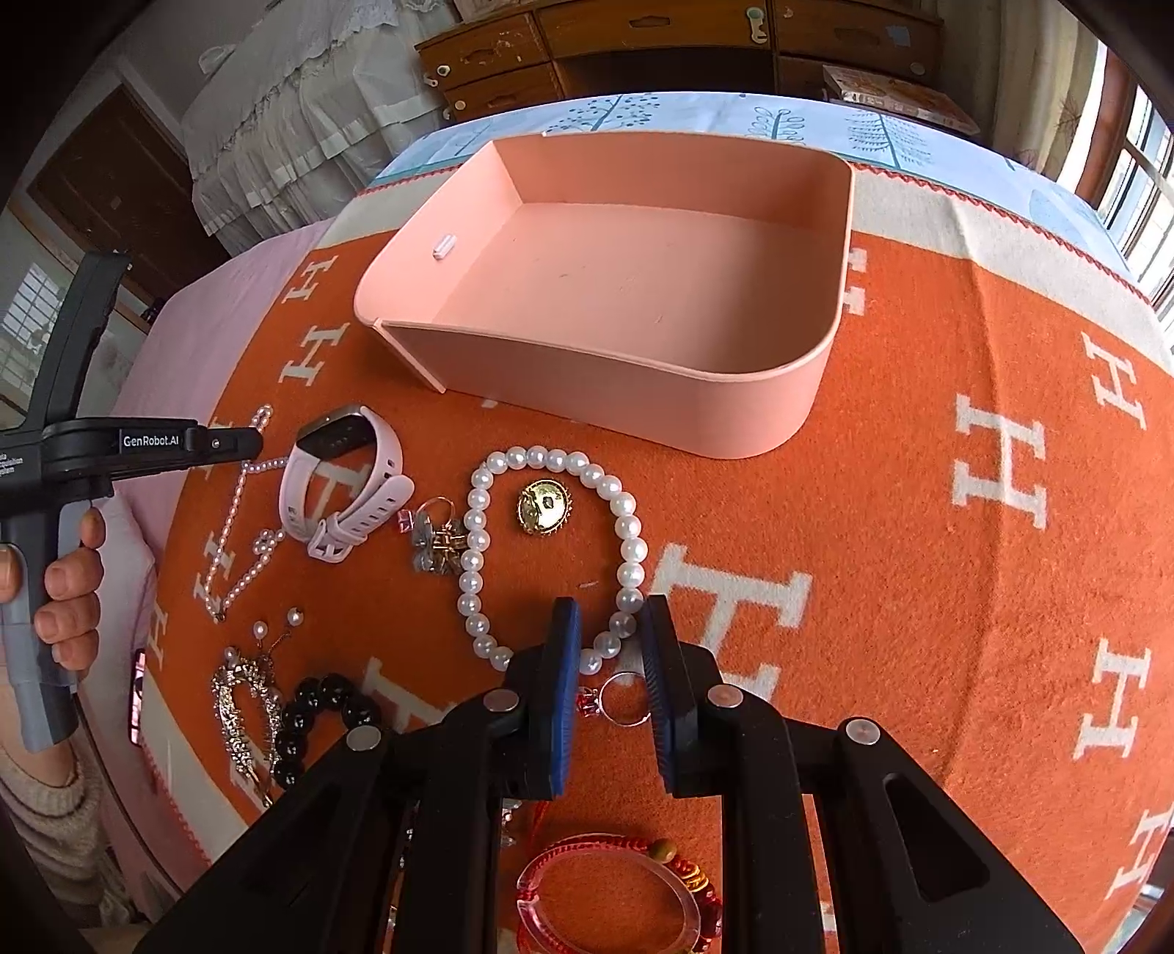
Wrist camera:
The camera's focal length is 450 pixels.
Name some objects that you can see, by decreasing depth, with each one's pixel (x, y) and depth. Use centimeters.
small pearl necklace: [267, 541]; 18.0 cm
pink smart watch: [345, 428]; 16.6 cm
pink storage box: [684, 291]; 16.4 cm
gold round button: [544, 505]; 14.5 cm
black bead bracelet: [334, 692]; 13.6 cm
small pearl necklace: [630, 574]; 13.0 cm

